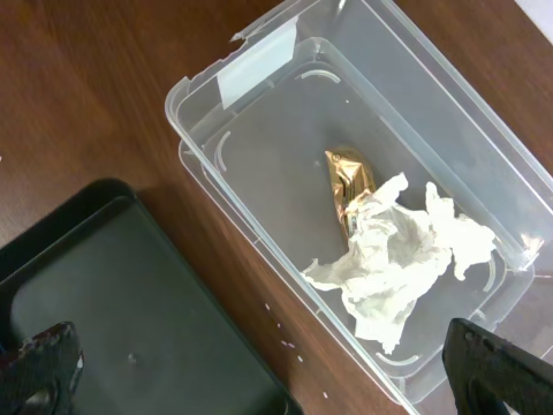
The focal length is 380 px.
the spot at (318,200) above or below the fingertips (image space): Above.
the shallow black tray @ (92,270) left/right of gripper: Left.
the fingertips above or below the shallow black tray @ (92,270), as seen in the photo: Below.
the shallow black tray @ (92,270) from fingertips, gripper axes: 15.6 centimeters left / 12.6 centimeters down / 20.6 centimeters forward.
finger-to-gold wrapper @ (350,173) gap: 25.8 centimeters.
